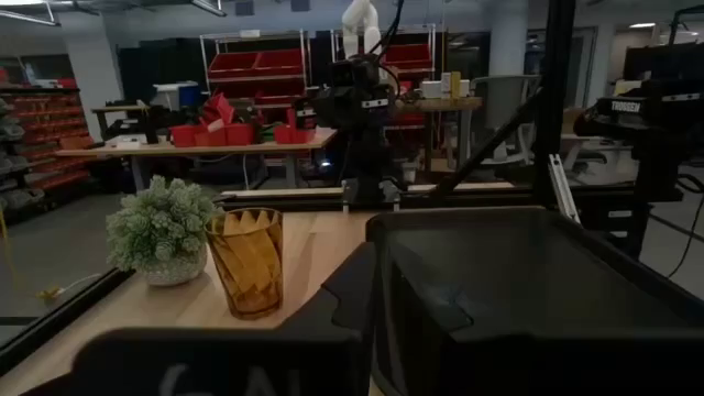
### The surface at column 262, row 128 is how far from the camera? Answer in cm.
around 241.9 cm

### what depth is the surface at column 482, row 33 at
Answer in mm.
around 4243 mm

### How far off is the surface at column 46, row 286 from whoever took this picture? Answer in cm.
around 233.2 cm

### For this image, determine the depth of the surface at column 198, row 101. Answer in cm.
around 347.2 cm

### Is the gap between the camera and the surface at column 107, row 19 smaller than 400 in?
yep

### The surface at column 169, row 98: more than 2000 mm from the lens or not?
yep

